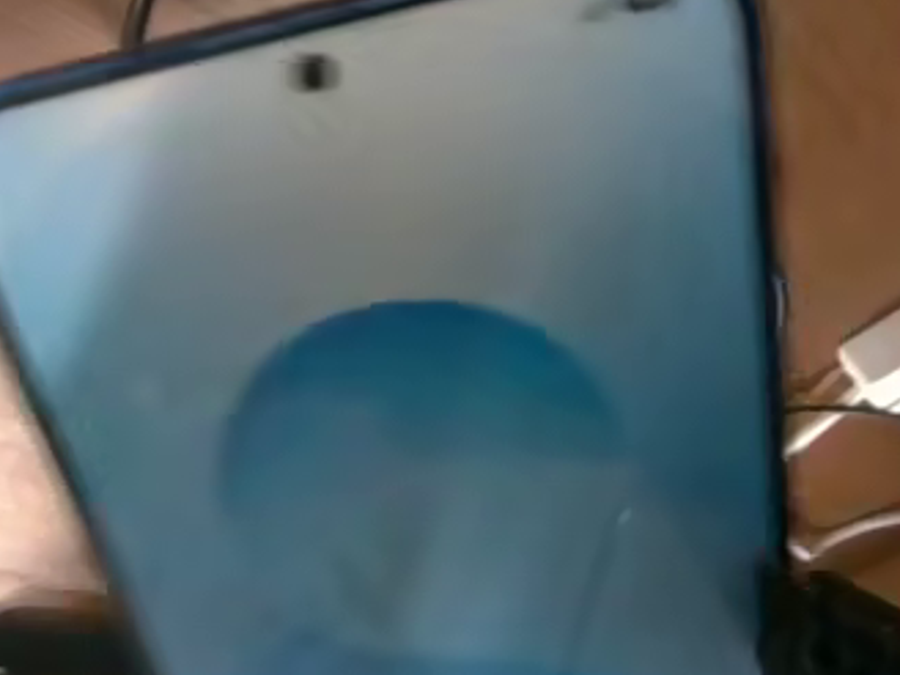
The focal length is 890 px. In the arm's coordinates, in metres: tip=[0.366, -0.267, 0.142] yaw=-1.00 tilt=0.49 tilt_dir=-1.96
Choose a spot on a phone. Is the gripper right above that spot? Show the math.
Phone: at (399, 349)
Where the gripper would land: (338, 531)
Error right in the image ≈ 0.009 m
Error up in the image ≈ 0.022 m
Image right, in the arm's axes = (cos(yaw), sin(yaw)) = (cos(-1.00), sin(-1.00)) = (0.540, -0.841)
Image up, in the arm's axes = (-sin(yaw), cos(yaw)) = (0.841, 0.540)
Move = error right * image right + error up * image up = 0.009 * (0.540, -0.841) + 0.022 * (0.841, 0.540) = (0.023, 0.004) m
New position = tip + move = (0.366, -0.267) + (0.023, 0.004) = (0.389, -0.263) m
Length of the move = sqrt(0.023^2 + 0.004^2) = 0.023 m
Lined up (within 0.02 m)? 0.023 >= 0.02, so no
